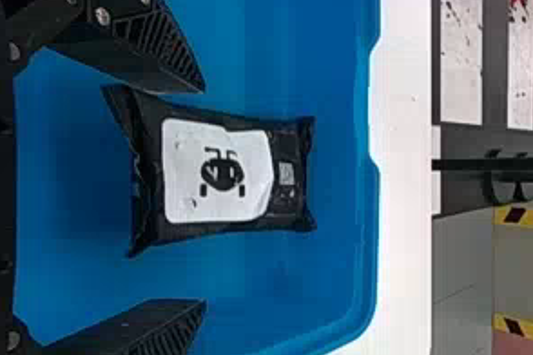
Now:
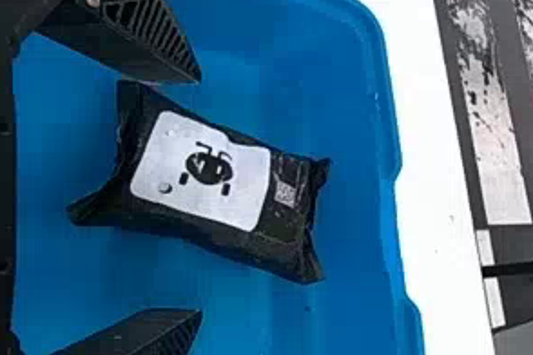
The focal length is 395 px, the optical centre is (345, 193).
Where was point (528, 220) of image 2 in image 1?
[478, 121]
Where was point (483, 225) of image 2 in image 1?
[436, 121]
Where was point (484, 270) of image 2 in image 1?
[432, 162]
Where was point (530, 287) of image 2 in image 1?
[468, 182]
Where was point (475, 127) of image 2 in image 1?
[445, 19]
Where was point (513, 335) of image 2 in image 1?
[447, 223]
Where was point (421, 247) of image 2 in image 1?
[384, 123]
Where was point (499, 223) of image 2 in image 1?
[451, 121]
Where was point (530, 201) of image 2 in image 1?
[483, 103]
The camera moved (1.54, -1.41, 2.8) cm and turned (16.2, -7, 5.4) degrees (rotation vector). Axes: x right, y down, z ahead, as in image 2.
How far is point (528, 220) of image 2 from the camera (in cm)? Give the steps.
Same point in image 1: (478, 121)
Lens distortion: small
Corrected for the turn = (478, 121) rotated by (-16.2, 7, -5.4) degrees = (529, 218)
Parallax in y = 218 - 220 = -2 px, too small to triangulate
Estimated depth: about 196.9 cm
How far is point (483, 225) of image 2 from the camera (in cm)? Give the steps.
Same point in image 1: (436, 121)
Lens distortion: small
Corrected for the turn = (436, 121) rotated by (-16.2, 7, -5.4) degrees = (485, 222)
Parallax in y = 222 - 225 = -3 px, too small to triangulate
Estimated depth: about 171.9 cm
